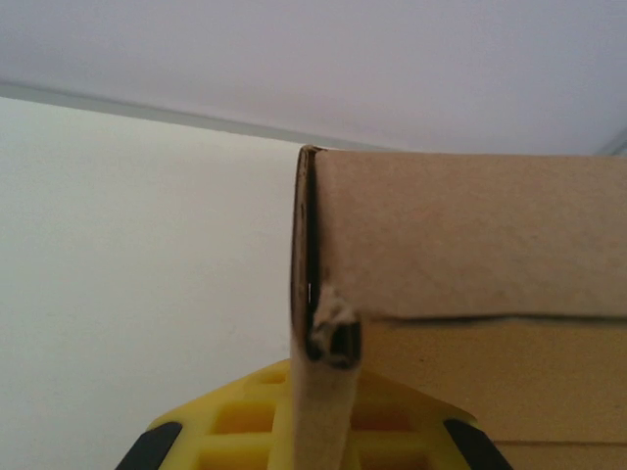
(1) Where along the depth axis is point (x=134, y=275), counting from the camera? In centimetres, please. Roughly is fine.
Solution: 27 cm
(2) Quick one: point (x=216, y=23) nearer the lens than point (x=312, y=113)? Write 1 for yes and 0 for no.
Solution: 1
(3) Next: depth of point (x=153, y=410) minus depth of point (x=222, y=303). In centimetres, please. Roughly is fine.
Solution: -6 cm
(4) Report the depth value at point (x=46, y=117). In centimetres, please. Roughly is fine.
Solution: 33 cm
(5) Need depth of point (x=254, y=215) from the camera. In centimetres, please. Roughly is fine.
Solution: 35 cm
